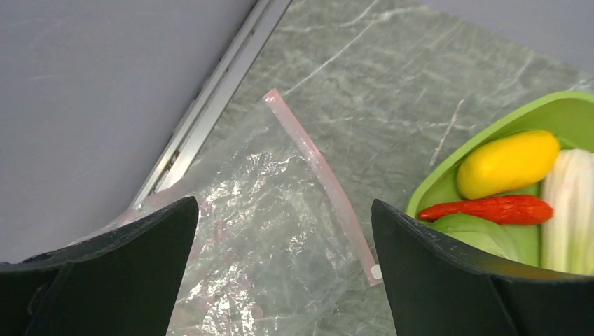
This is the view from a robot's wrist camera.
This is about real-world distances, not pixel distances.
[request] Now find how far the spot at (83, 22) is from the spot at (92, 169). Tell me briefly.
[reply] I'd say 6.1 inches.
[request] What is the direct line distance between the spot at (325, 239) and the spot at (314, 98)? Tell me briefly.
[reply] About 7.4 inches.
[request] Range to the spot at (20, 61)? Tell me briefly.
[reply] About 8.6 inches.
